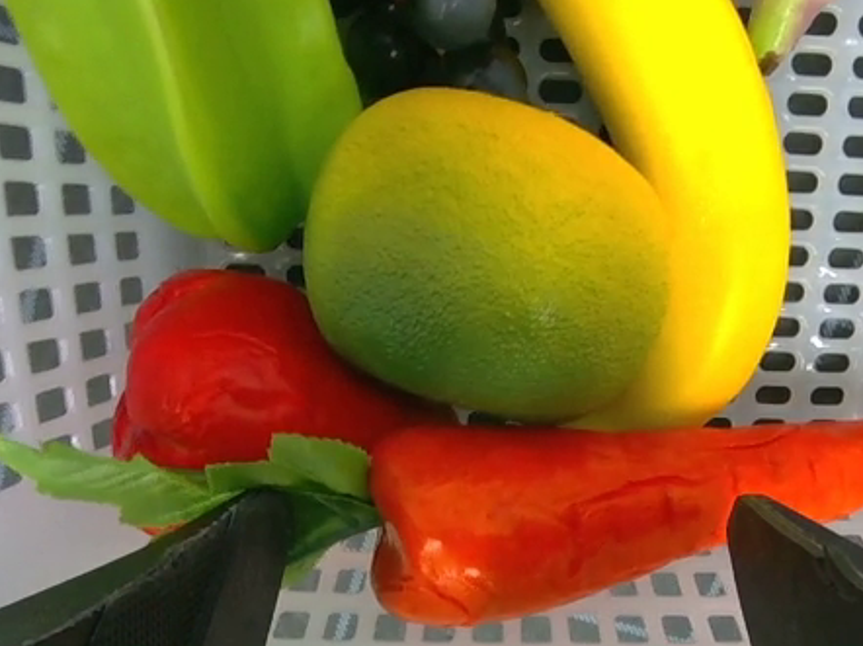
To move the yellow banana at (643,10) onto the spot where the green-yellow round fruit at (487,244) is, which way and how far in camera left/right, up/down and forward/back? Report lengths in cm. -> 3.0 cm left / 5.2 cm down / 2.3 cm back
Consider the orange carrot. Is the yellow banana to its right or its left in the image? -> right
In the image, does the green-yellow round fruit at (487,244) appear up or down from the orange carrot? -> up
Looking at this image, is the green-yellow round fruit at (487,244) too wide for a gripper whose fingers open to 3.7 cm? -> yes
